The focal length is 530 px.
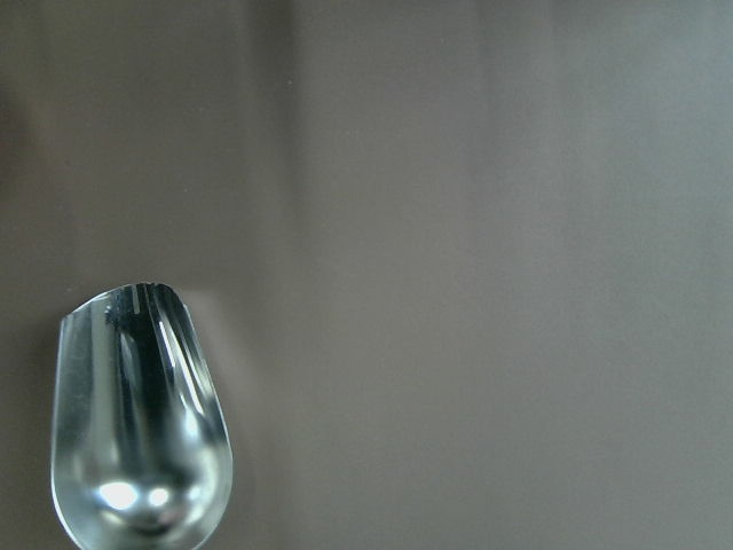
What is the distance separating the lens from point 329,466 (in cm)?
31.6

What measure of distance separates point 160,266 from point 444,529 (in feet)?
0.755

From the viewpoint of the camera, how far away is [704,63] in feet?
0.939

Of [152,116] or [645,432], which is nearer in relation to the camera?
[152,116]

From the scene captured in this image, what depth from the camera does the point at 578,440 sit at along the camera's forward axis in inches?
12.38

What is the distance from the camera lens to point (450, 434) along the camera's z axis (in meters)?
0.314

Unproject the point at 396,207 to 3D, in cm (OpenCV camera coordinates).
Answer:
(1.6, -3.7, 29.7)

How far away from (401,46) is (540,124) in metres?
0.087

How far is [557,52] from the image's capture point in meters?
0.286

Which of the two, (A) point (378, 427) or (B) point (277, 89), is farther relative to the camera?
(A) point (378, 427)

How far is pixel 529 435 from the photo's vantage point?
0.314m

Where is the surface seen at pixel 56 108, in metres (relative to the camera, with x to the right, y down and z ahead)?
(-0.170, -0.090, 0.289)

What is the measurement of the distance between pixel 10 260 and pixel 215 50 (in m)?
0.166

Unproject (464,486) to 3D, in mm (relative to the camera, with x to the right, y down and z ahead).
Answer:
(58, 128, 318)

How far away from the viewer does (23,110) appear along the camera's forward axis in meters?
0.289

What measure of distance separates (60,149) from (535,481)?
1.094ft

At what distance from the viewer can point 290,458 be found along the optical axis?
31.5 cm

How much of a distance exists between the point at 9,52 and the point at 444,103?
0.779ft

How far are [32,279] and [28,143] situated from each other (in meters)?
0.075

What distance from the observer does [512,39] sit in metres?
0.285
